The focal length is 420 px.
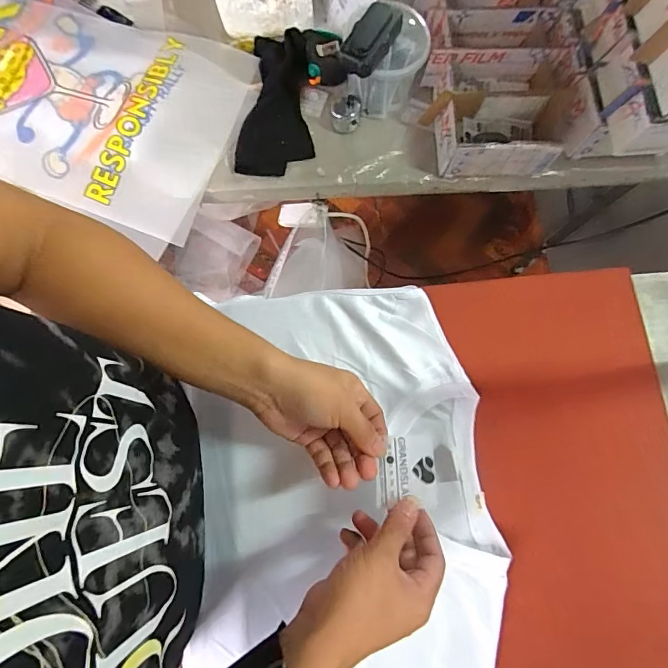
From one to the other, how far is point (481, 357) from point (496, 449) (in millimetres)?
97

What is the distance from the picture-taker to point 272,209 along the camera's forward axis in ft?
4.751

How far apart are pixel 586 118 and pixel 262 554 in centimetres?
73.3

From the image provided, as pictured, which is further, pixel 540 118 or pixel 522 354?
pixel 540 118

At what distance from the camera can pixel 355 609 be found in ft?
0.942

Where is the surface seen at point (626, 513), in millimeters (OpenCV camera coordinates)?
(289, 177, 413)

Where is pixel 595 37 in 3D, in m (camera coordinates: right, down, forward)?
(0.363, -0.412, 0.582)

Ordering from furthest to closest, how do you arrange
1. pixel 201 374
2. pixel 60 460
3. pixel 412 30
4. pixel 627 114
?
pixel 412 30 > pixel 627 114 > pixel 201 374 > pixel 60 460

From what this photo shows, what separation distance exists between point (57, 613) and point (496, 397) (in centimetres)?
39.8

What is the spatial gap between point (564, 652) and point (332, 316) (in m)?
0.381

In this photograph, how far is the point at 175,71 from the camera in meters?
0.635

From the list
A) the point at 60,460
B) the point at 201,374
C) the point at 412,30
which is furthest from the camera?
the point at 412,30

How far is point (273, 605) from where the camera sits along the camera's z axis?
0.397 m

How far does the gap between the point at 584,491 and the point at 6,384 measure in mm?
482

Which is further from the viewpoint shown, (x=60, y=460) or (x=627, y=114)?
(x=627, y=114)

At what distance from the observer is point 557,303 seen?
462 millimetres

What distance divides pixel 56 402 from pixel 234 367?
13.7cm

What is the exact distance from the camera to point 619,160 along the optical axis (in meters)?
0.654

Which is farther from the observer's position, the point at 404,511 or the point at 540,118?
the point at 540,118

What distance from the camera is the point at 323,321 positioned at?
453mm

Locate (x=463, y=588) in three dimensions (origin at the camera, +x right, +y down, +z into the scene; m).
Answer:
(0.121, 0.237, 0.391)

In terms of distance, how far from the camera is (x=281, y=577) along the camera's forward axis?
1.319 ft

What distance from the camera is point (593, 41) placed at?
58.8cm
